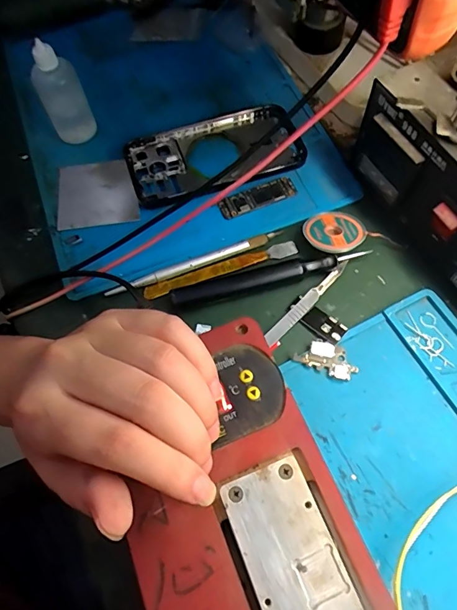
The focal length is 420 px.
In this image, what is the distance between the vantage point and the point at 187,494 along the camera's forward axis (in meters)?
0.174

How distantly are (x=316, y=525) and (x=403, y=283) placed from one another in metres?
0.188

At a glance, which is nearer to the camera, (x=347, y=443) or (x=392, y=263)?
(x=347, y=443)

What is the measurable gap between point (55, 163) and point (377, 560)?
372mm

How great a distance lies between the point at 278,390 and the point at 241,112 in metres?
0.257

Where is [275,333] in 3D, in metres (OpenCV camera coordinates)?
(0.033, 0.020, 0.293)

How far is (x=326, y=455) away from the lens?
25.9 centimetres

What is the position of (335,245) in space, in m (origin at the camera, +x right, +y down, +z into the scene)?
(0.078, -0.043, 0.304)

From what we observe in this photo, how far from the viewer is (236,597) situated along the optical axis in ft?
0.601

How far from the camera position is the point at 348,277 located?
310mm

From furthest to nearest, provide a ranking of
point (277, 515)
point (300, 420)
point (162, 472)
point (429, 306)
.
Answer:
point (429, 306) > point (300, 420) > point (277, 515) > point (162, 472)

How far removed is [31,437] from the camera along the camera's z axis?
0.177m

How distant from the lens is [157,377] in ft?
0.582

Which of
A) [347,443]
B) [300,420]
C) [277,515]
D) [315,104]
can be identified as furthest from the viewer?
[315,104]

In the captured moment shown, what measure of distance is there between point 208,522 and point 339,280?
18.8 cm

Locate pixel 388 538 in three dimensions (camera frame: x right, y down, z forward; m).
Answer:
(0.091, 0.133, 0.238)

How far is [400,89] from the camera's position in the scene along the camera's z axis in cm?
26.7

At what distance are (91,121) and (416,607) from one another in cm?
40.5

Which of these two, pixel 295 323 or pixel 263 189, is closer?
pixel 295 323

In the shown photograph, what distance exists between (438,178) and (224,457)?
21.2cm

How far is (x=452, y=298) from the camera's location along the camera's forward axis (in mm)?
301

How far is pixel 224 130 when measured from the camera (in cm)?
36.9

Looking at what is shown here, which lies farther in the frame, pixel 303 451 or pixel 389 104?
pixel 389 104
